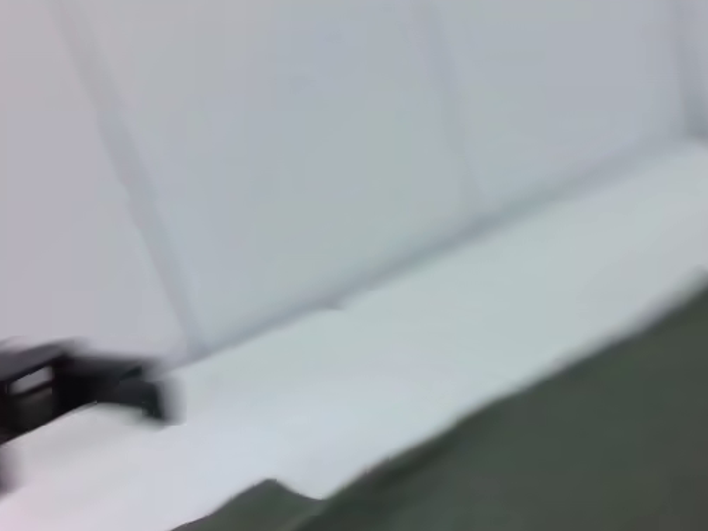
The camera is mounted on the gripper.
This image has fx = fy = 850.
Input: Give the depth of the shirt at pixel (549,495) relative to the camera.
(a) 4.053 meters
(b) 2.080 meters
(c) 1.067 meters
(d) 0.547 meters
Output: d
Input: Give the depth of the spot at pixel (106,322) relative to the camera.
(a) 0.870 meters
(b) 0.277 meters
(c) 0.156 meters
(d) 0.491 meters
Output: a
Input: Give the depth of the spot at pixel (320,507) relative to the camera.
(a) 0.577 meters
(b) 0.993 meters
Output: a
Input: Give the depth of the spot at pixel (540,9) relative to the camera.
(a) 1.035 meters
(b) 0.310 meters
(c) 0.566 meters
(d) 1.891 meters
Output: a
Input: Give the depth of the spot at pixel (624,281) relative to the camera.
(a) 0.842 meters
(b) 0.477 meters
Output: a
